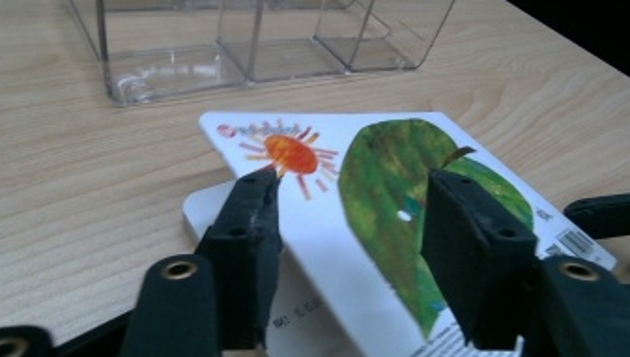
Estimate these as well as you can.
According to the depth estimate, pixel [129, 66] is twenty-three centimetres from the camera.
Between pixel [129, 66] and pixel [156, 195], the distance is ten centimetres.
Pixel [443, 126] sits twenty-five centimetres from the camera.
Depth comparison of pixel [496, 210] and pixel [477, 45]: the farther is pixel [477, 45].
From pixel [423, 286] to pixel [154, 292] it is ten centimetres.
